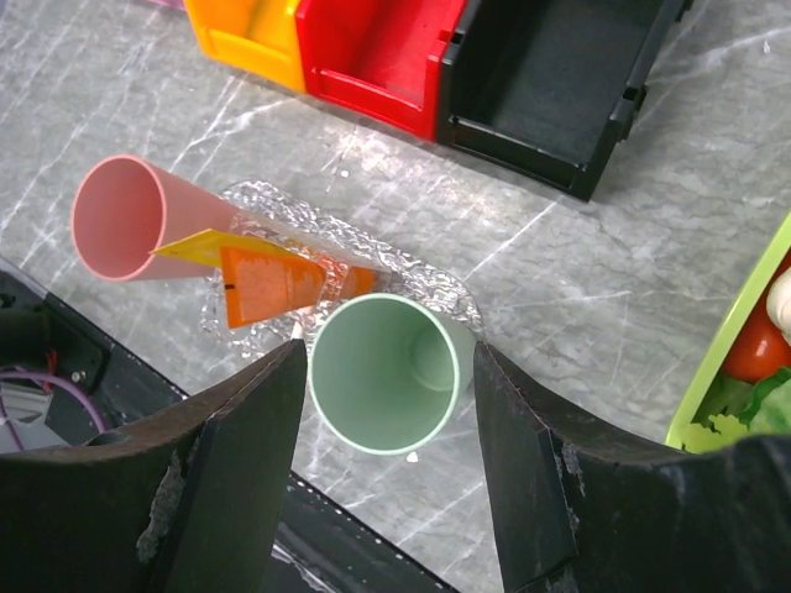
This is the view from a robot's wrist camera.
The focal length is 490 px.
In the left-right direction, the yellow bin near (226, 27) is displaced from the claw by six inches left.
The axial distance from the jaws to the yellow bin near (226, 27) is fifteen inches.
The straight-line distance between the gripper tips and the green cup is nine inches.
